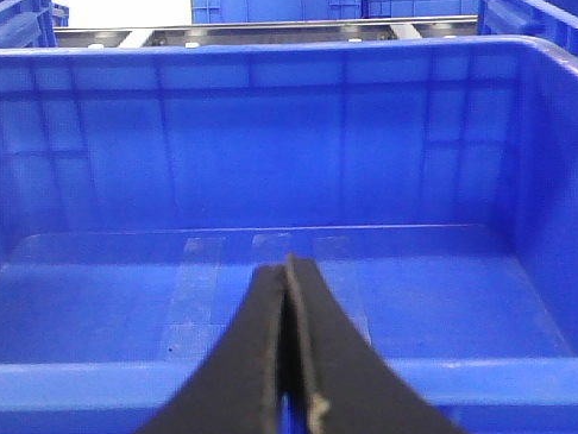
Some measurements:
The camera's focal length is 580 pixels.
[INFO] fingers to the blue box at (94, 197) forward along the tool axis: 32.8 centimetres.
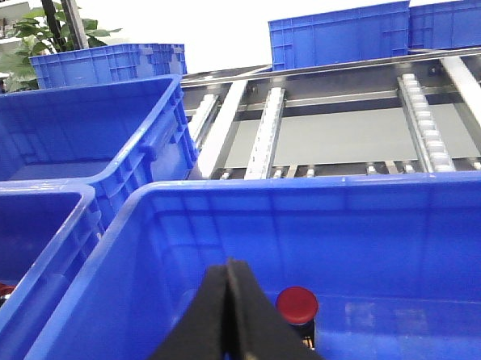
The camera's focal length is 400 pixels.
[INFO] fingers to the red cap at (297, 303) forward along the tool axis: 20.0 centimetres.
